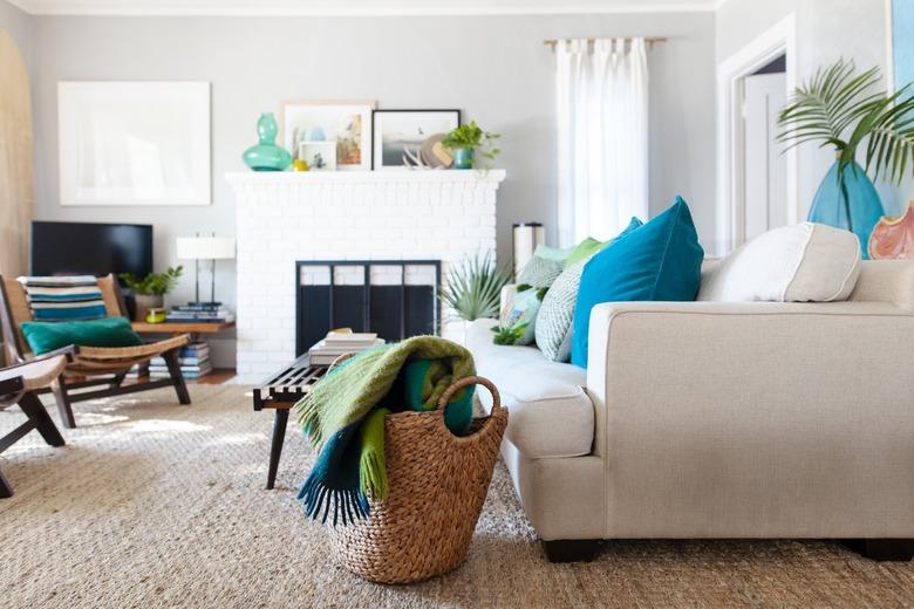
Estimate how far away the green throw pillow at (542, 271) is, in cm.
299.3
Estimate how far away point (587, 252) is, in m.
2.62
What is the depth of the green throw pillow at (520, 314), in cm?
262.5
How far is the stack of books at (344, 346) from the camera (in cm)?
252.0
